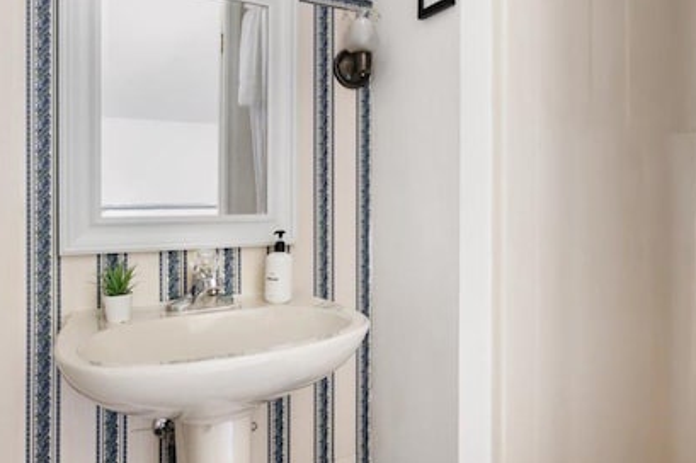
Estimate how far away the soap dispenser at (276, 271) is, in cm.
142.5
